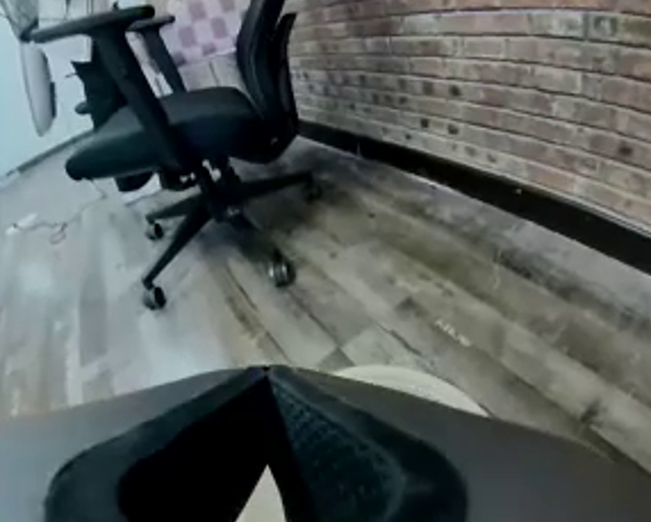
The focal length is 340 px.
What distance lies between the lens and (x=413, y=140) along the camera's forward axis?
3.526ft

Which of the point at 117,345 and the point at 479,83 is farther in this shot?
the point at 117,345

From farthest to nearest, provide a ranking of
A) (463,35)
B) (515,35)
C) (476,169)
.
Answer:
(476,169) → (463,35) → (515,35)

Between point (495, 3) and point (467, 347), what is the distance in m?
0.725

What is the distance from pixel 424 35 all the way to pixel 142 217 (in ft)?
4.305

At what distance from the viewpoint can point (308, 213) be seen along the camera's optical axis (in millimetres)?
1136

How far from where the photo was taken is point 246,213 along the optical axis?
121.8 centimetres

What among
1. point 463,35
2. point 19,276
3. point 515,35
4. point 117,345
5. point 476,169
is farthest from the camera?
point 19,276

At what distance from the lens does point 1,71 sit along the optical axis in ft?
7.230

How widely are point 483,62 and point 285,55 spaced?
50.1cm

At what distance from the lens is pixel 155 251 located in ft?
3.794

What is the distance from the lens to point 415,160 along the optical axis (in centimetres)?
111.5

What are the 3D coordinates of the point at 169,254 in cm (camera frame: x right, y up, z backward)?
(-45.6, 1.0, -94.5)

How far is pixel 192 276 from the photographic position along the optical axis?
1.008 metres

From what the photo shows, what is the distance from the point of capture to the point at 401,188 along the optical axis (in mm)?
1121

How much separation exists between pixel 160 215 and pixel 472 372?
1.073 m

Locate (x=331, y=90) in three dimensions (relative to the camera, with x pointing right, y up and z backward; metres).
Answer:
(0.037, 0.674, -1.257)

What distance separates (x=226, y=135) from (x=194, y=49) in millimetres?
717

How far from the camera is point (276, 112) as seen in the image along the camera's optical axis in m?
0.748

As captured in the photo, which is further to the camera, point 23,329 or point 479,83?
point 23,329

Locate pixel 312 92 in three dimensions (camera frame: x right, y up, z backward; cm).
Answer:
(-3.9, 72.4, -136.5)

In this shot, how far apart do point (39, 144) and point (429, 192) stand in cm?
402.6
